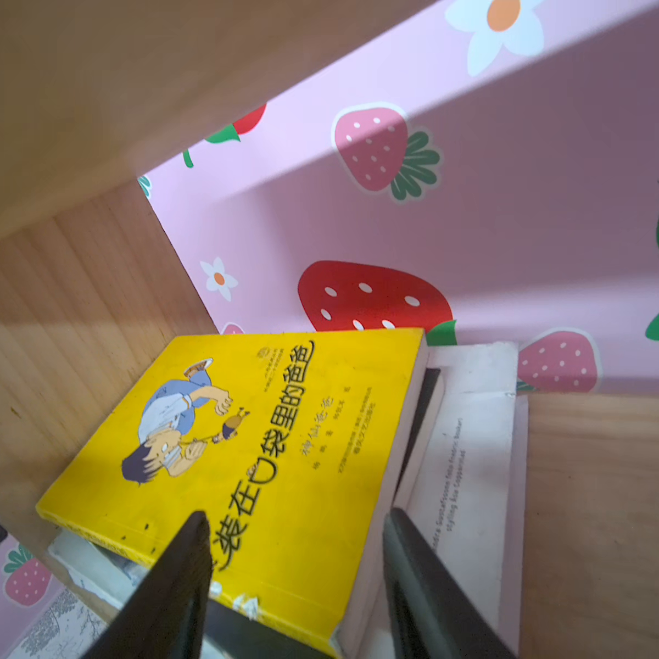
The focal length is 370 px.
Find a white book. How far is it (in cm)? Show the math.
Position in the image: (462, 506)
Endpoints: (408, 493), (523, 497)
Size in the image = sqrt((523 - 408)**2 + (497 - 493)**2) = 115 px
Actual size ~ 4.7 cm
Distance = focal length * actual size / size in the image = 370 * 4.7 / 115 = 15.1 cm
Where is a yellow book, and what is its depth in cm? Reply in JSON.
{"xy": [257, 431], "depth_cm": 19.6}
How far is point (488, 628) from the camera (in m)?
0.060
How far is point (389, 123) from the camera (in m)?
0.300
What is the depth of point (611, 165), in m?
0.242
